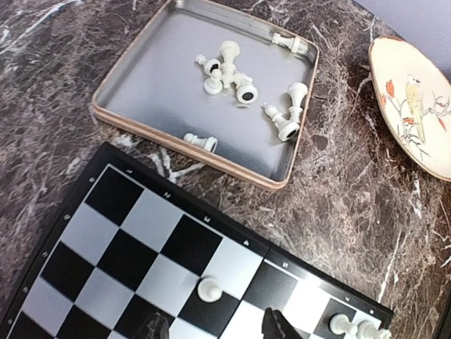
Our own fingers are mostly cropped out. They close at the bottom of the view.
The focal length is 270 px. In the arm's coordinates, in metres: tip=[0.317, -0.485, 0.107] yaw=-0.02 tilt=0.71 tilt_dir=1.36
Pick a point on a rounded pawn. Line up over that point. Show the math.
Rounded pawn: at (209, 290)
Spot straight below the gripper: (197, 297)
Offset right in the image ≈ 0.008 m
Offset up in the image ≈ 0.005 m
Image right, in the arm's axes = (cos(yaw), sin(yaw)) = (cos(-0.02), sin(-0.02)) = (1.000, -0.020)
Image up, in the arm's axes = (-sin(yaw), cos(yaw)) = (0.020, 1.000)
Move = offset right · image right + offset up · image up = 0.008 · (1.000, -0.020) + 0.005 · (0.020, 1.000) = (0.008, 0.005) m
Target = tip + move = (0.317, -0.485) + (0.008, 0.005) = (0.325, -0.480) m
Length of the move = √(0.008² + 0.005²) = 0.009 m
Lined up to begin with (within 0.02 m)? 0.009 < 0.02, so yes
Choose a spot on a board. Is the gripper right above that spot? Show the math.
Board: at (127, 250)
Spot straight below the gripper: (197, 297)
Offset right in the image ≈ -0.047 m
Offset up in the image ≈ 0.030 m
Image right, in the arm's axes = (cos(yaw), sin(yaw)) = (cos(-0.02), sin(-0.02)) = (1.000, -0.020)
Image up, in the arm's axes = (-sin(yaw), cos(yaw)) = (0.020, 1.000)
Move = offset right · image right + offset up · image up = -0.047 · (1.000, -0.020) + 0.030 · (0.020, 1.000) = (-0.046, 0.031) m
Target = tip + move = (0.317, -0.485) + (-0.046, 0.031) = (0.271, -0.454) m
Length of the move = √((-0.046)² + 0.031²) = 0.055 m
Lined up (within 0.02 m)? 0.055 ≥ 0.02, so no
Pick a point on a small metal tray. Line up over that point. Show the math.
Small metal tray: at (152, 96)
Spot straight below the gripper: (197, 297)
Offset right in the image ≈ -0.036 m
Offset up in the image ≈ 0.156 m
Image right, in the arm's axes = (cos(yaw), sin(yaw)) = (cos(-0.02), sin(-0.02)) = (1.000, -0.020)
Image up, in the arm's axes = (-sin(yaw), cos(yaw)) = (0.020, 1.000)
Move = offset right · image right + offset up · image up = -0.036 · (1.000, -0.020) + 0.156 · (0.020, 1.000) = (-0.033, 0.157) m
Target = tip + move = (0.317, -0.485) + (-0.033, 0.157) = (0.284, -0.328) m
Length of the move = √((-0.033)² + 0.157²) = 0.160 m
Lined up to begin with (within 0.02 m)? 0.160 ≥ 0.02, so no
